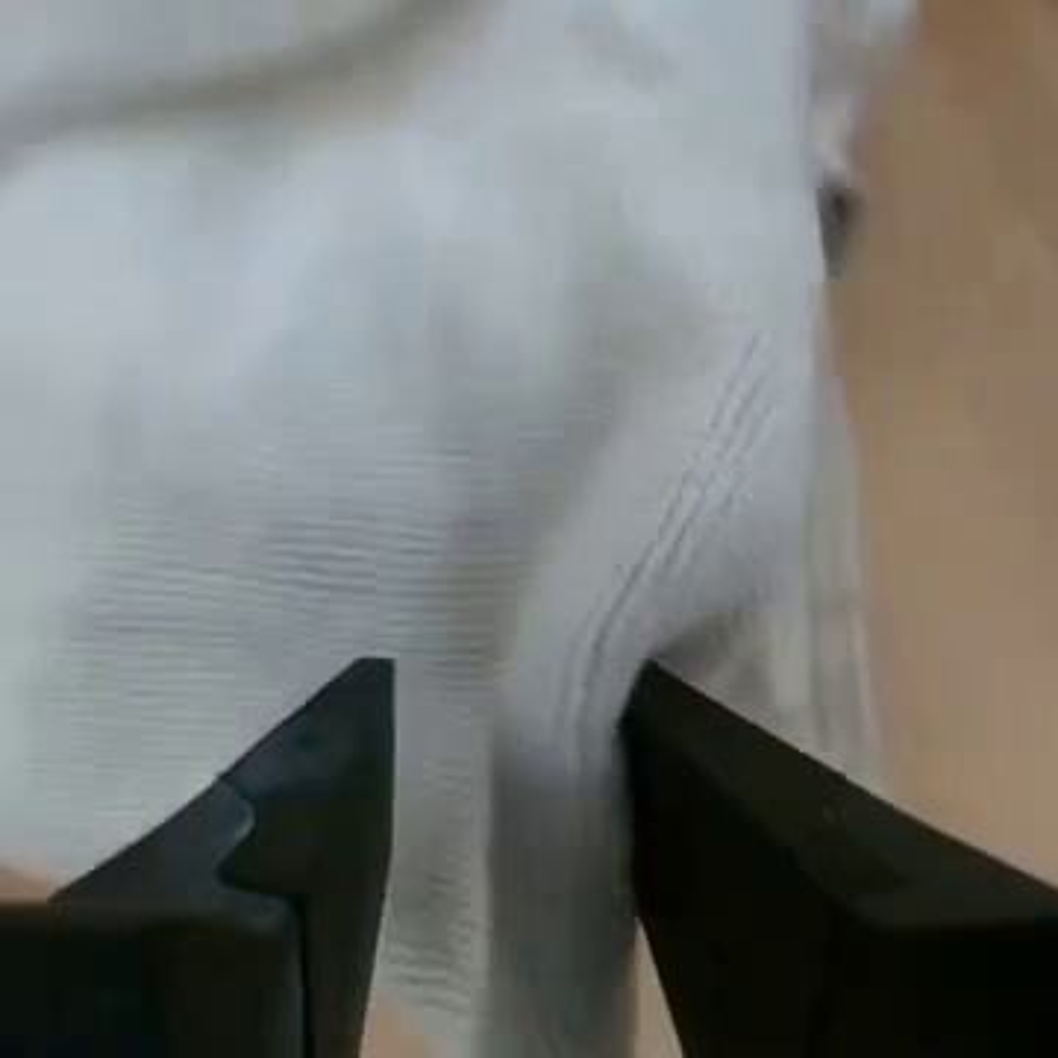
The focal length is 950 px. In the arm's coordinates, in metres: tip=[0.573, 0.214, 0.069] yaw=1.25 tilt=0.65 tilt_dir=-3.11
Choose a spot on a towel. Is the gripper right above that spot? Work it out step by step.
Towel: pixel (336, 442)
Going straight down, the gripper lands at: (508, 686)
Error right in the picture ≈ -0.030 m
Error up in the picture ≈ 0.039 m
Picture right, in the arm's axes = (cos(yaw), sin(yaw)) = (cos(1.25), sin(1.25)) = (0.315, 0.949)
Picture up, in the arm's axes = (-sin(yaw), cos(yaw)) = (-0.949, 0.315)
Move = error right · picture right + error up · picture up = -0.030 · (0.315, 0.949) + 0.039 · (-0.949, 0.315) = (-0.046, -0.016) m
New position = tip + move = (0.573, 0.214) + (-0.046, -0.016) = (0.527, 0.198) m
Length of the move = √((-0.046)² + (-0.016)²) = 0.049 m
Lined up (within 0.02 m)? 0.049 ≥ 0.02, so no
